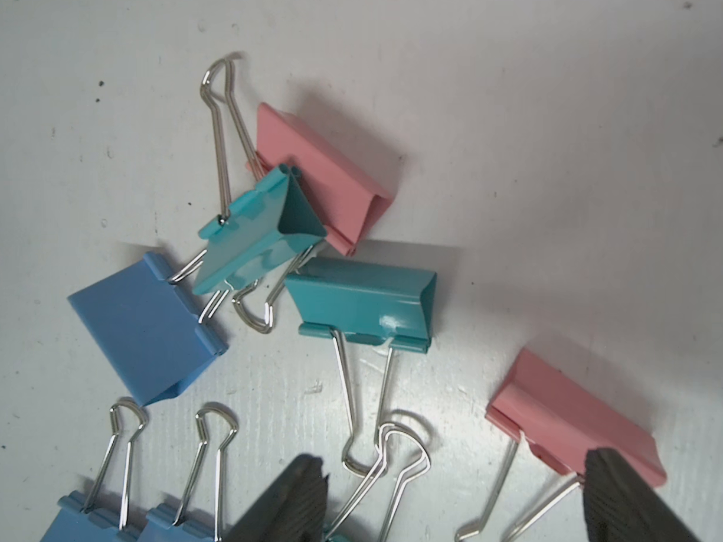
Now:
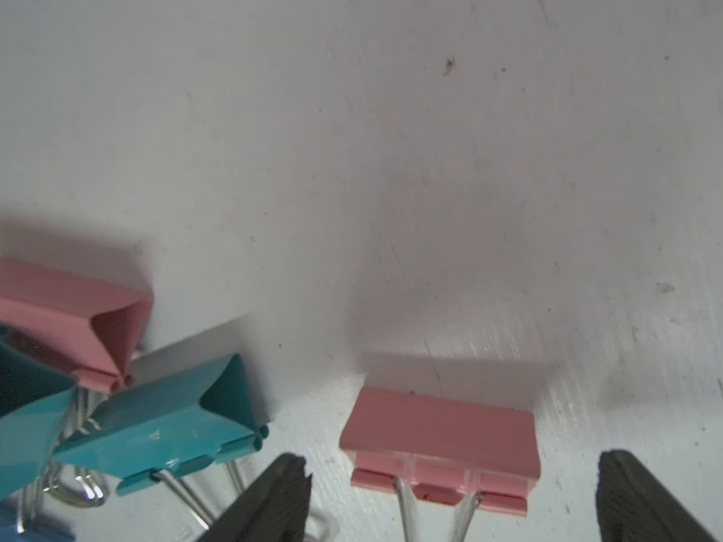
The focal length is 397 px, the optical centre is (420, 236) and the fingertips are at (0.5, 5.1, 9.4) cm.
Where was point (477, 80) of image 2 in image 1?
out of view
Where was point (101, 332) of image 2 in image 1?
[369, 209]
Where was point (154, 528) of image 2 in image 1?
[293, 372]
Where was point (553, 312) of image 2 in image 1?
[711, 367]
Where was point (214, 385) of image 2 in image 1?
[425, 288]
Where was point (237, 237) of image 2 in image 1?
[485, 188]
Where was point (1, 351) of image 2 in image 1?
[294, 185]
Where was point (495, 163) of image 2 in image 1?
[721, 232]
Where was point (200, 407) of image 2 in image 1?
[417, 299]
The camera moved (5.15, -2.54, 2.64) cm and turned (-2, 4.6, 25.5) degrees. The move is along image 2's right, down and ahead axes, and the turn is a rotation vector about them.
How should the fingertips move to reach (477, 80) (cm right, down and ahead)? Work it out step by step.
Match in image 1: out of view, so can't triangulate
Depth by eye: about 9.4 cm
Right of the camera: about 1.3 cm
Down from the camera: about -3.5 cm
Offset = (right, down, depth) - fingertips = (1.3, -3.5, 9.4) - (0.5, 5.1, 9.4) = (0.8, -8.6, 0.0) cm
Between the fingers? no
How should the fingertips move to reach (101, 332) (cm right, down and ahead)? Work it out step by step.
Match in image 1: (369, 209)
Lens distortion: small
With the camera's turn undone = (369, 209) rotated by (2, -4.6, -25.5) degrees = (327, 227)
Shift in x = 327 - 101 = 226 px
Pixels from centre = 327 - 420 = -93 px
Depth = (focal length * move right - pixels from centre * move ahead) / shift = (397 * 5.15 - (-93) * 2.64) / 226 = (2044.55 - (-245.52)) / 226 = 2290.07 / 226 = 10.1 cm
Right of the camera: about -8.2 cm
Down from the camera: about 2.3 cm
Offset = (right, down, depth) - fingertips = (-8.2, 2.3, 10.1) - (0.5, 5.1, 9.4) = (-8.7, -2.8, 0.7) cm
Between the fingers? no
